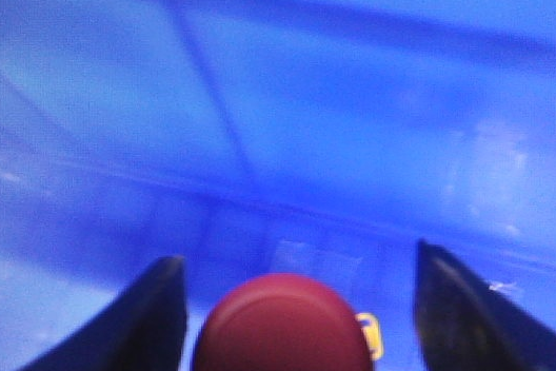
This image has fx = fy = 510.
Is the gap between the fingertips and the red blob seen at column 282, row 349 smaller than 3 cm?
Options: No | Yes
Yes
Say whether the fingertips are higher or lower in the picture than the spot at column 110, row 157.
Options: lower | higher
lower
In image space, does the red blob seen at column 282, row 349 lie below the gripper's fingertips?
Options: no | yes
yes
